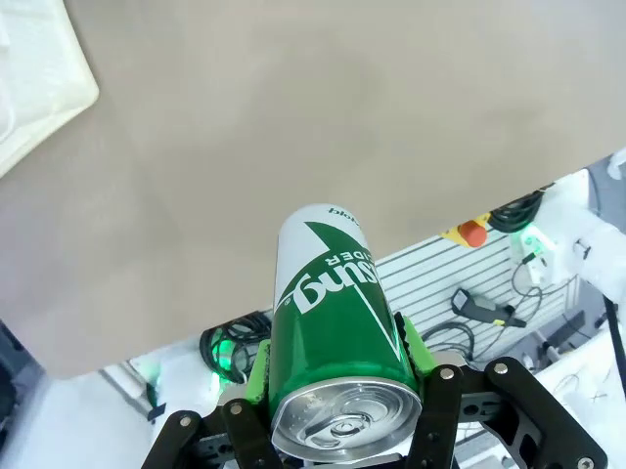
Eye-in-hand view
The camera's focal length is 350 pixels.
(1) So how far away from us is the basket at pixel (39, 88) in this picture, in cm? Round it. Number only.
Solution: 29
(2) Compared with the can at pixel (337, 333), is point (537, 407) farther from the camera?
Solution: no
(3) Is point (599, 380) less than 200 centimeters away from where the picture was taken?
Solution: yes
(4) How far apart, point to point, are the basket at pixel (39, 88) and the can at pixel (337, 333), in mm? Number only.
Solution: 428
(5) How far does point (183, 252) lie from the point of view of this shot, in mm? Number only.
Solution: 425
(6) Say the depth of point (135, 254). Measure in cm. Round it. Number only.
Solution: 42
